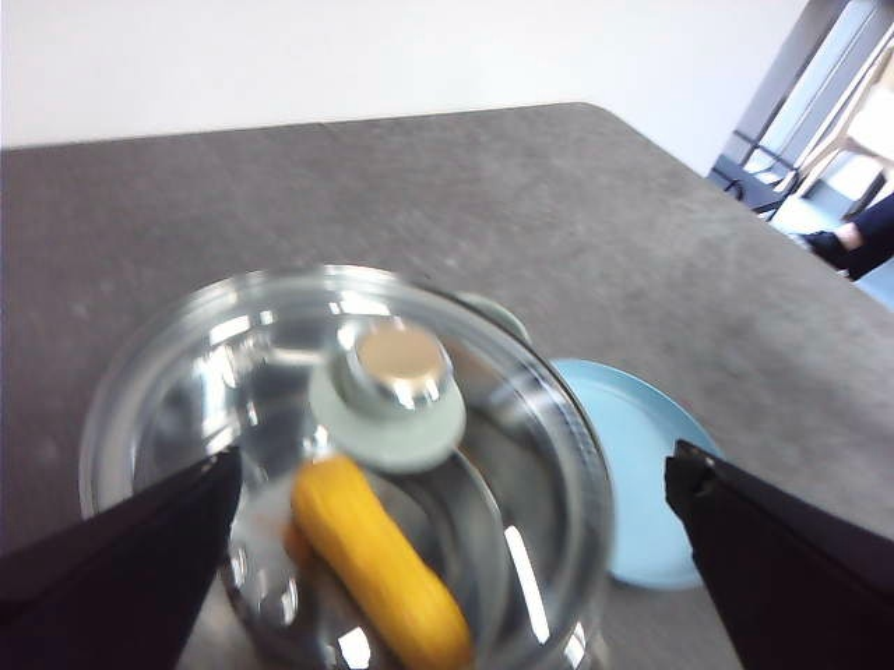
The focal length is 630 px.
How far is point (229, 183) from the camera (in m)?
0.654
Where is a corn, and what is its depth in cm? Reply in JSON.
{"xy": [376, 560], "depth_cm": 31.7}
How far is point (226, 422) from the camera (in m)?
0.350
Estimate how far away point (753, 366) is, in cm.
67.2
